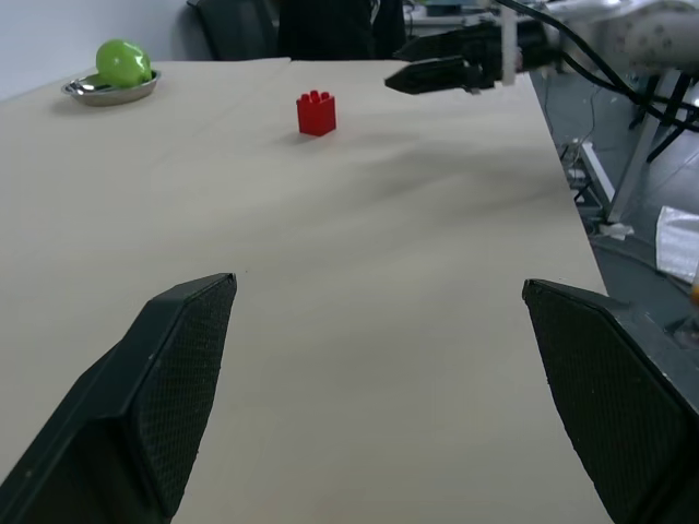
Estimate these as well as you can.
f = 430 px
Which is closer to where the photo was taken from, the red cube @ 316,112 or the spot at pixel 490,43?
spot at pixel 490,43
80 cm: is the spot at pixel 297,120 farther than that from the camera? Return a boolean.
False
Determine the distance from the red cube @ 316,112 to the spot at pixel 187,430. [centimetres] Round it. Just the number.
44
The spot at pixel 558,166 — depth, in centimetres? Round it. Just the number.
38
